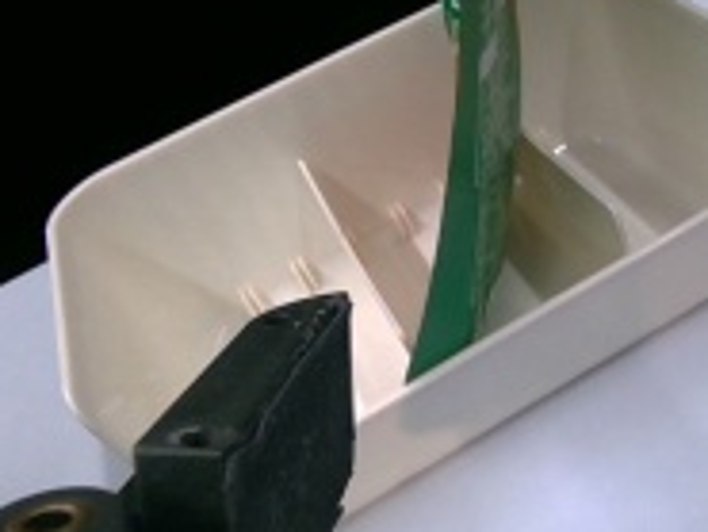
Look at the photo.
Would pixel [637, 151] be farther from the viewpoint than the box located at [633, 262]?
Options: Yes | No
Yes
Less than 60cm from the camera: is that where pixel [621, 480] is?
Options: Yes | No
Yes
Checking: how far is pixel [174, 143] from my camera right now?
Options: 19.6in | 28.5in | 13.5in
13.5in
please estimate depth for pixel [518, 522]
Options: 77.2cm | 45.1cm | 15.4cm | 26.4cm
26.4cm
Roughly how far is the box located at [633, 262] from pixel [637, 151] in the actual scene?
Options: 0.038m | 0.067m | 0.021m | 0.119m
0.119m
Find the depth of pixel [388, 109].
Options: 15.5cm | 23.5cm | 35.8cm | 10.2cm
35.8cm
